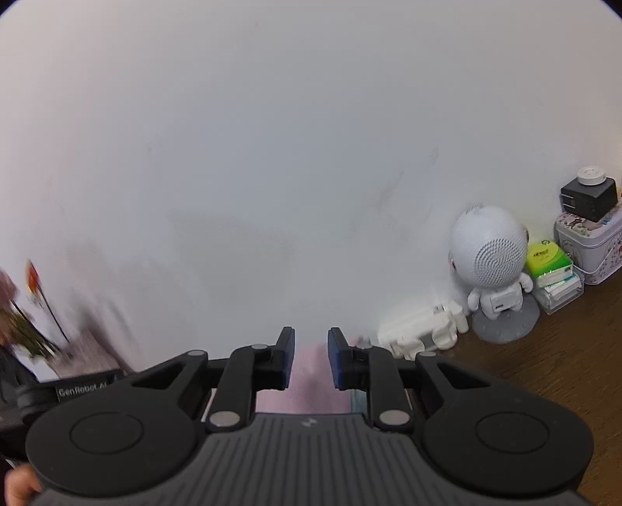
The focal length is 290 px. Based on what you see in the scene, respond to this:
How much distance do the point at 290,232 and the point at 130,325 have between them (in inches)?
12.99

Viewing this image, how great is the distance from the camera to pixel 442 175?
25.7cm

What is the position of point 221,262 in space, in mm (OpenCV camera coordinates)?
(-106, -2, 335)

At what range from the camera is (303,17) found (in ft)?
0.684

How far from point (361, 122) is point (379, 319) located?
21.9cm

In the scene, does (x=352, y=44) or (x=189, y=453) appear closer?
(x=189, y=453)

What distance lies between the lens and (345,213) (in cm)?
28.9

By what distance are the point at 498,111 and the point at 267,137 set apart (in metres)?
0.238

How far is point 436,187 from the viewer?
26.3cm

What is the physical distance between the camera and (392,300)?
32.1cm

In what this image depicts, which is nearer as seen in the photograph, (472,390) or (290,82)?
(472,390)

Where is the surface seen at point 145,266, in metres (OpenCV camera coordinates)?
(-0.228, 0.004, 0.358)

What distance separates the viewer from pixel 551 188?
0.235 meters

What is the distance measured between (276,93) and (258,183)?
3.74 inches

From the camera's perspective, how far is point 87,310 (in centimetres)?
42.8

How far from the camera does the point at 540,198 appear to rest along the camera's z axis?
243 millimetres

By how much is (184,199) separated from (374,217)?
0.213m

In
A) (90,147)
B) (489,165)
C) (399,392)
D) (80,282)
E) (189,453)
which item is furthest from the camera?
(80,282)

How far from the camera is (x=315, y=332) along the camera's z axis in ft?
1.162

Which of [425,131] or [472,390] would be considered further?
[425,131]

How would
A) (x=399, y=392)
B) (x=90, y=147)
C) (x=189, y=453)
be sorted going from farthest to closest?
(x=90, y=147) → (x=399, y=392) → (x=189, y=453)

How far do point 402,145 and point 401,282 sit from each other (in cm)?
14.6

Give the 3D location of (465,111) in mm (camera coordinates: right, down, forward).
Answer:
(151, -148, 225)
